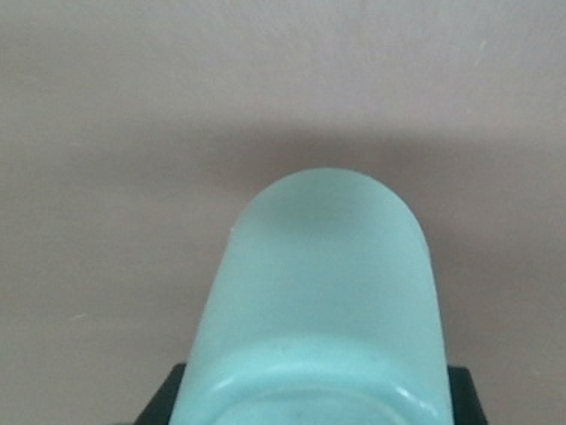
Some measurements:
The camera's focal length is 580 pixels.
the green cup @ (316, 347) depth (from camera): 0.109 m
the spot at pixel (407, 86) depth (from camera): 0.259 m
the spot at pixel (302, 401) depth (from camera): 0.108 m
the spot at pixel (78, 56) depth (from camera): 0.276 m
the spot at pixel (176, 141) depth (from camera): 0.280 m
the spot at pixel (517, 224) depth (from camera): 0.268 m
